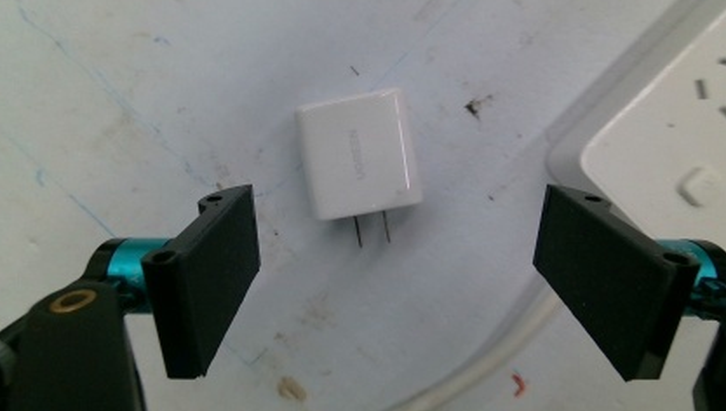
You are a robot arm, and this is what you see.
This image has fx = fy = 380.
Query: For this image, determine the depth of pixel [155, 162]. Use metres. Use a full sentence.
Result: The camera is separated from pixel [155, 162] by 0.184 m.
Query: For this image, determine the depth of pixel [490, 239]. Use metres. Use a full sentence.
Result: The camera is separated from pixel [490, 239] by 0.179 m.
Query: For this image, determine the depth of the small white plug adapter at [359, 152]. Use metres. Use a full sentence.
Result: The camera is separated from the small white plug adapter at [359, 152] by 0.153 m.
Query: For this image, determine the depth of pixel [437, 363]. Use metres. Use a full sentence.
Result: The camera is separated from pixel [437, 363] by 0.183 m.
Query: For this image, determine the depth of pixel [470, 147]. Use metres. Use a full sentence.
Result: The camera is separated from pixel [470, 147] by 0.177 m.
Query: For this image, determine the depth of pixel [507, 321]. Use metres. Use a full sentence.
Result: The camera is separated from pixel [507, 321] by 0.180 m.
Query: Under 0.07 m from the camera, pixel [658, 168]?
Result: No
